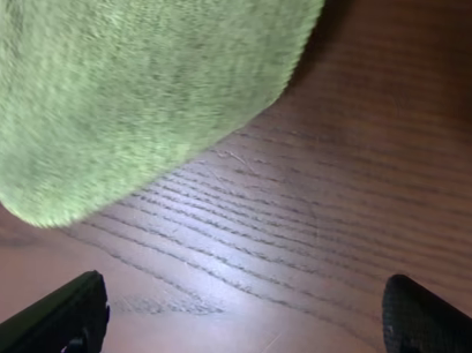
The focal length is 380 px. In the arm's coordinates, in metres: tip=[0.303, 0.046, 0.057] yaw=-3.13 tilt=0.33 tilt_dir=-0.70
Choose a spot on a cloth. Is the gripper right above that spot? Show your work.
Cloth: pixel (72, 69)
Spot straight below the gripper: (283, 212)
Offset right in the picture ~ -0.095 m
Offset up in the picture ~ 0.061 m
Picture right, in the arm's axes = (cos(yaw), sin(yaw)) = (cos(-3.13), sin(-3.13)) = (-1.000, -0.012)
Picture up, in the arm's axes = (-sin(yaw), cos(yaw)) = (0.012, -1.000)
Move = offset right * picture right + offset up * picture up = -0.095 * (-1.000, -0.012) + 0.061 * (0.012, -1.000) = (0.096, -0.060) m
Goal = tip + move = (0.303, 0.046) + (0.096, -0.060) = (0.399, -0.014) m
Distance to move = sqrt(0.096**2 + (-0.060)**2) = 0.113 m
Lined up (within 0.02 m)? 0.113 >= 0.02, so no
